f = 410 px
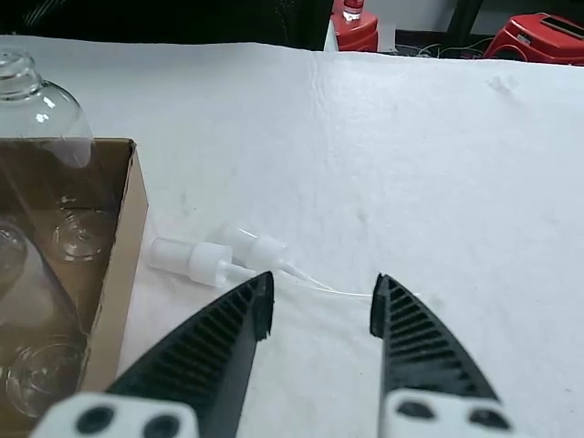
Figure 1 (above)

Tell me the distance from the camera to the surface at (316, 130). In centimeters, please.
About 36.0 centimeters
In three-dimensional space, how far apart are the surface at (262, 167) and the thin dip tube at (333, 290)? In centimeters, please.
About 12.1 centimeters
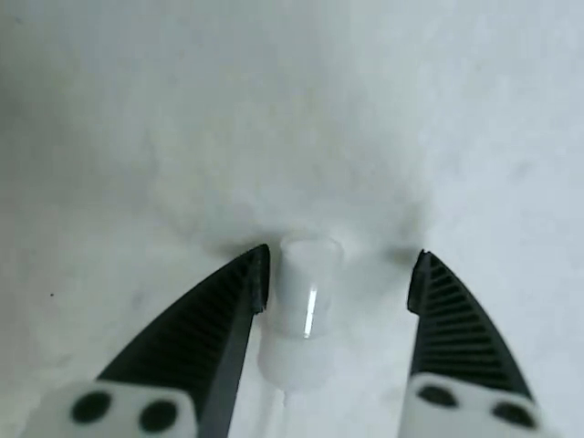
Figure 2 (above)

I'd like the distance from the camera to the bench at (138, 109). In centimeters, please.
About 12.6 centimeters
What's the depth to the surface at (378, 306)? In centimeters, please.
About 15.5 centimeters
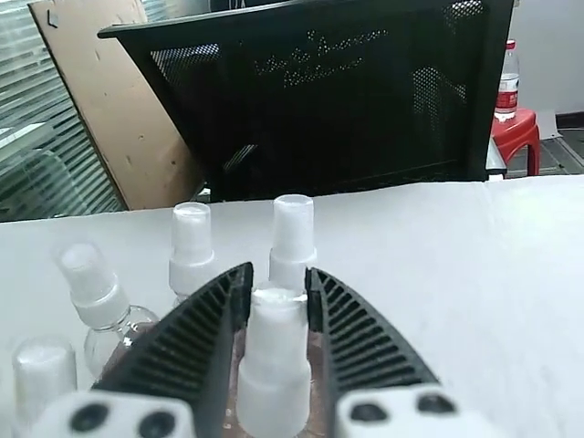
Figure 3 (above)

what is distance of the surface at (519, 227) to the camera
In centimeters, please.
About 41.7 centimeters
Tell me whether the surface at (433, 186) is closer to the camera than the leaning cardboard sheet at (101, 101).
Yes
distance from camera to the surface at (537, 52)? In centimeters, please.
About 182.5 centimeters
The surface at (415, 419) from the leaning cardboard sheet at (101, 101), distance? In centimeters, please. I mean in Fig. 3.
About 106.2 centimeters
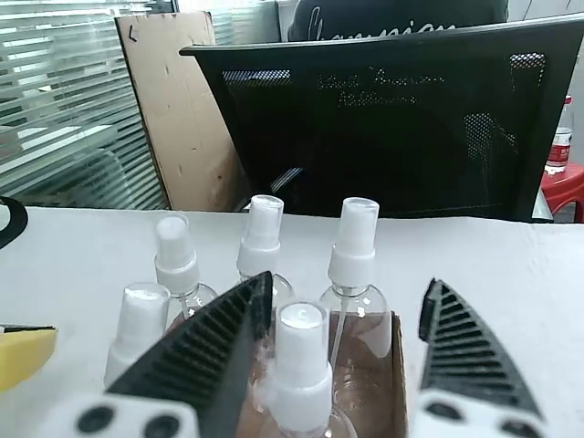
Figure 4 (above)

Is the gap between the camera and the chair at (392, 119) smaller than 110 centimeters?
Yes
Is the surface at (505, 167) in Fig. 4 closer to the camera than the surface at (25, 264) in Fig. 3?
No
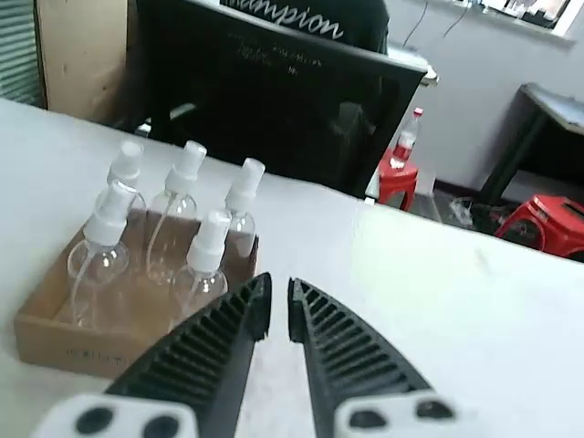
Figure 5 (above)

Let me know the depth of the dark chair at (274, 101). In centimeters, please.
About 70.4 centimeters
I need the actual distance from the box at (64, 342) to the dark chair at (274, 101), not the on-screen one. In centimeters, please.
About 51.4 centimeters
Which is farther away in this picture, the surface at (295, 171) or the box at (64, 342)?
The surface at (295, 171)
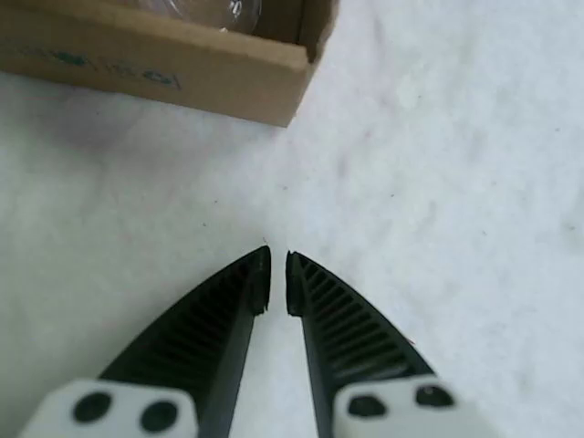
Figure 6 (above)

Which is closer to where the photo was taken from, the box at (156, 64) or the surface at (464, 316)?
The box at (156, 64)
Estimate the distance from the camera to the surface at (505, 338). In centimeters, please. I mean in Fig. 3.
About 30.9 centimeters
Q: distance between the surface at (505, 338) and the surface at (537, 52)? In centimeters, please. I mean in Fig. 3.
About 194.6 centimeters
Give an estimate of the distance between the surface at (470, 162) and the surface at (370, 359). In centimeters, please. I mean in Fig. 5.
About 245.4 centimeters
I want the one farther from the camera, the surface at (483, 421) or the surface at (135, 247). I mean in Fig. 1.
The surface at (135, 247)
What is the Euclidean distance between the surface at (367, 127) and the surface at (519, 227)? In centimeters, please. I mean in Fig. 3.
About 24.3 centimeters
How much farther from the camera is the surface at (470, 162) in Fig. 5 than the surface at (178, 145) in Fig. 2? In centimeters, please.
219.8 centimeters
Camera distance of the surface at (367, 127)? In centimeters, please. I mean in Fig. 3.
About 57.3 centimeters
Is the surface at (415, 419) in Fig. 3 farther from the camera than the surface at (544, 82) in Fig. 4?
No
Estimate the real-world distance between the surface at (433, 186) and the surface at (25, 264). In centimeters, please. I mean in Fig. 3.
About 49.8 centimeters
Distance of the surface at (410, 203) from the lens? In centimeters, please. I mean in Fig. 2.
About 13.9 centimeters
